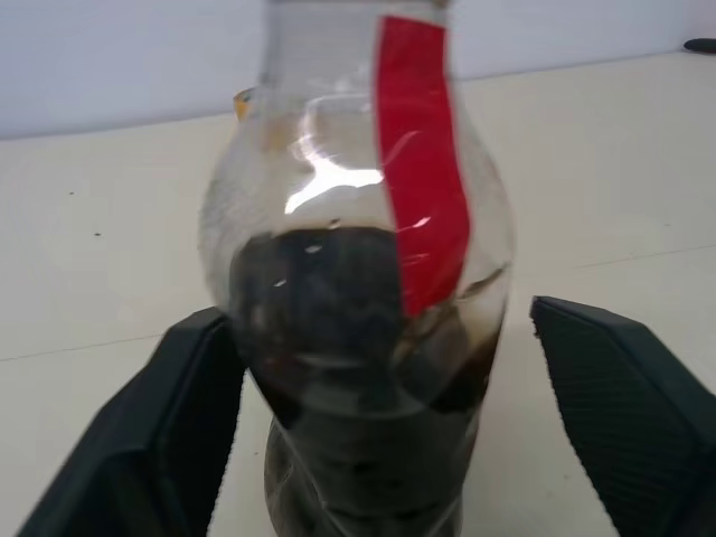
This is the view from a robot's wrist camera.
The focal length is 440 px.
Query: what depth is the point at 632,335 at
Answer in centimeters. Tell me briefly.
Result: Seen from the camera, the point at 632,335 lies at a depth of 7.3 centimeters.
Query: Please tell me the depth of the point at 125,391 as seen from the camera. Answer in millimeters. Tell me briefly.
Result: The point at 125,391 is at a depth of 62 millimeters.
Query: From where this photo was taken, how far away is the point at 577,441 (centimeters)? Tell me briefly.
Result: In this image, the depth of the point at 577,441 is roughly 8.2 centimeters.
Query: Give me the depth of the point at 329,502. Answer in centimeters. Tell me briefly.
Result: In camera coordinates, the point at 329,502 has a depth of 8.0 centimeters.
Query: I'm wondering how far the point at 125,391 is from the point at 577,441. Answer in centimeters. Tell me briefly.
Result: The point at 577,441 and the point at 125,391 are 7.9 centimeters apart.
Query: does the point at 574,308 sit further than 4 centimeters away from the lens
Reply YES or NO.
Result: YES
